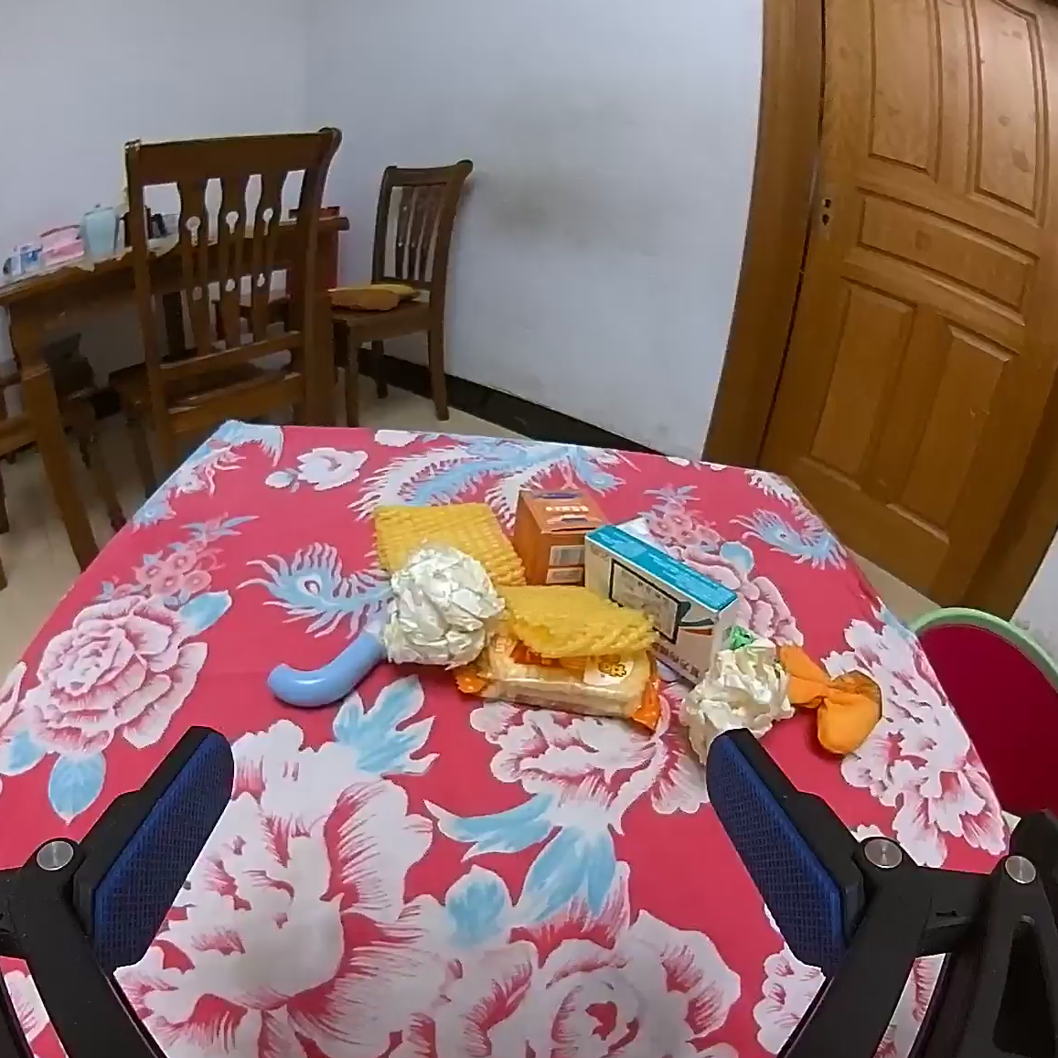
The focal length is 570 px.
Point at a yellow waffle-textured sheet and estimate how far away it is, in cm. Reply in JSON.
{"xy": [561, 622], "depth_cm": 25.3}
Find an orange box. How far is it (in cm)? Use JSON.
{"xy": [550, 523], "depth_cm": 31.0}
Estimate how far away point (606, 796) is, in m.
0.22
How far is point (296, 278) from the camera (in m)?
1.00
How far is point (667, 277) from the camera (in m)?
1.30
